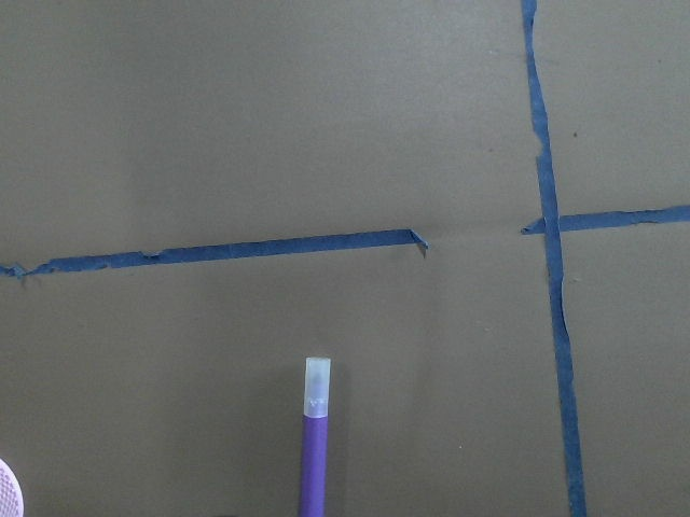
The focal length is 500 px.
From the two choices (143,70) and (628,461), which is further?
(143,70)

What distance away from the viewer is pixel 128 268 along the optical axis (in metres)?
0.339

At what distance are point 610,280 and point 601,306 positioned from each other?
18 mm

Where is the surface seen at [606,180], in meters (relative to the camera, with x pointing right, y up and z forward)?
(0.168, 0.050, 0.322)

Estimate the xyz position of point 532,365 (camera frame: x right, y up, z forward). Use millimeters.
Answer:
(119, -70, 319)

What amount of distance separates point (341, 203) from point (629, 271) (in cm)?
19.0

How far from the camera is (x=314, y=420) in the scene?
1.021 ft

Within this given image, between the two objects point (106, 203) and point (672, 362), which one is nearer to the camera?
point (672, 362)

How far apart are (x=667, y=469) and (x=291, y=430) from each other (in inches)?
9.37

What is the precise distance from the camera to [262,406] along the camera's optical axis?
1.075ft

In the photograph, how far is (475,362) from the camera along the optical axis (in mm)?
321

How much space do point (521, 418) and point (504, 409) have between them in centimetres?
1.2

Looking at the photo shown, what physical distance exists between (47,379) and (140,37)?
245mm

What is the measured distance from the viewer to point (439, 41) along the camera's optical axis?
335 mm

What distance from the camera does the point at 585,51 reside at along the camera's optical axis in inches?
12.92

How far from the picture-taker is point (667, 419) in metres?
0.311

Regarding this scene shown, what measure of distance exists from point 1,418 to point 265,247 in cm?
21.6

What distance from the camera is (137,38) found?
0.348 meters

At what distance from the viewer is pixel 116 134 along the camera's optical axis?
0.345 metres

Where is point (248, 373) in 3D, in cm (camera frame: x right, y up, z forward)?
(-6.5, -7.7, 33.0)
